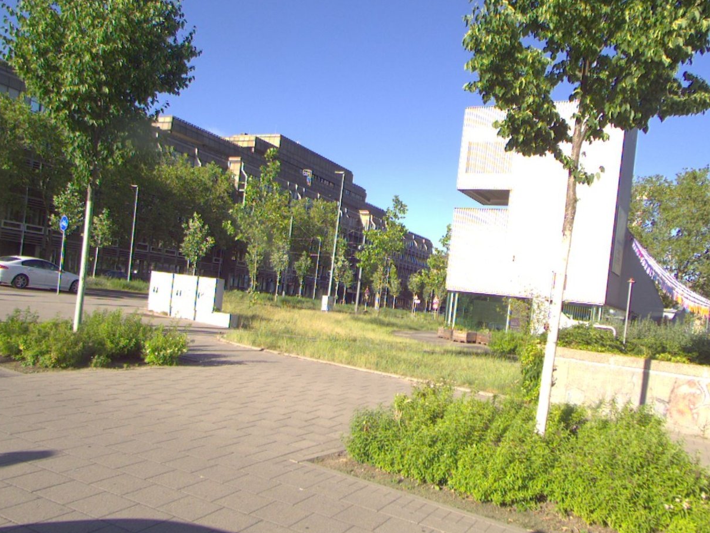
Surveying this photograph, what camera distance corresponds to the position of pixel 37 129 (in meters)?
58.5

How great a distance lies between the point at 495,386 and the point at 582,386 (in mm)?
1540

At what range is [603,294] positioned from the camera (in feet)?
100

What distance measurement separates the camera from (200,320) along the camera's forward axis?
19.3 metres

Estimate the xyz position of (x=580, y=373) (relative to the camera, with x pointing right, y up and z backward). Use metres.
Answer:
(3.40, -1.55, -8.46)

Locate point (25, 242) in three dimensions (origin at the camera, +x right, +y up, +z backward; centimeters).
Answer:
(-3708, 242, -6853)

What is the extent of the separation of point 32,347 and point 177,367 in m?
1.87

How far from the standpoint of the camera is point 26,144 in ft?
182

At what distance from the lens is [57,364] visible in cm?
774

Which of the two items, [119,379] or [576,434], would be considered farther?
[119,379]

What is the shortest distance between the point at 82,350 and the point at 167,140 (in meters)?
3.58

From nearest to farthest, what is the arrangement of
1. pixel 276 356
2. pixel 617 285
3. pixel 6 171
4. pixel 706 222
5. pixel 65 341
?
1. pixel 65 341
2. pixel 276 356
3. pixel 617 285
4. pixel 6 171
5. pixel 706 222

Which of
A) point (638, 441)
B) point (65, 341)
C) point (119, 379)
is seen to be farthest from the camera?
point (65, 341)

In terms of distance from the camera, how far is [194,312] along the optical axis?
19.6 meters

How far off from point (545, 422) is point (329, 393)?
3484mm

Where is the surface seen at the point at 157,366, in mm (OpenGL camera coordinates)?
(-2888, -1428, -8686)

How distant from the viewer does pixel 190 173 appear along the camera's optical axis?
73.7m

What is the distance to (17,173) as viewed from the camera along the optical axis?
197 feet

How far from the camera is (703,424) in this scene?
7517mm

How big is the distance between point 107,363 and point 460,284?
28914 mm

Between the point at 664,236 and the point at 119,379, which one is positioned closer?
the point at 119,379

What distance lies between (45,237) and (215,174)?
2223 cm

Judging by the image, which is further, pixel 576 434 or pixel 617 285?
pixel 617 285
